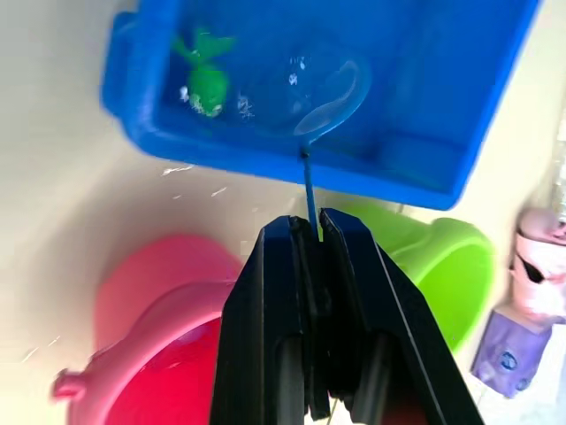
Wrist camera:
Query: Say which is more distant from the camera: point (197, 43) or point (26, 359).
Result: point (26, 359)
Query: Looking at this photo, what's the depth of point (499, 54) in millimetres? Just the number.
Result: 218
Query: Camera-wise, point (145, 68) or point (20, 350), which is closer?
Result: point (145, 68)
Query: the depth at point (162, 237) in millimetres? Just the number.
Result: 213
Query: What depth would a depth sensor at the camera report for point (87, 400) in millimetres? Just the number.
Result: 119
